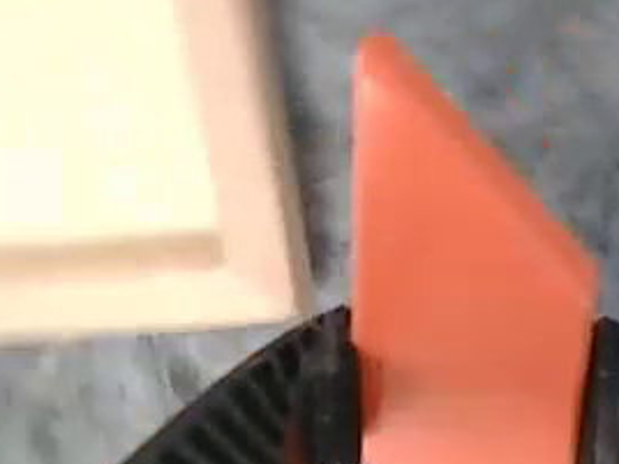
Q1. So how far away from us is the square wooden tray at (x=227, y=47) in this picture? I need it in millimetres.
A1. 152mm from the camera.

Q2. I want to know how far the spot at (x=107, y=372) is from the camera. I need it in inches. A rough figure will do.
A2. It's about 7in away.

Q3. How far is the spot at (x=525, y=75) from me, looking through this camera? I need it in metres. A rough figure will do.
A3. Looks like 0.14m.

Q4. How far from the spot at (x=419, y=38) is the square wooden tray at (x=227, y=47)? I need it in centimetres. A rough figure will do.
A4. approx 3cm

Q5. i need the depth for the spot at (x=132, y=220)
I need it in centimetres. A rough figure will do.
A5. Approximately 17cm.

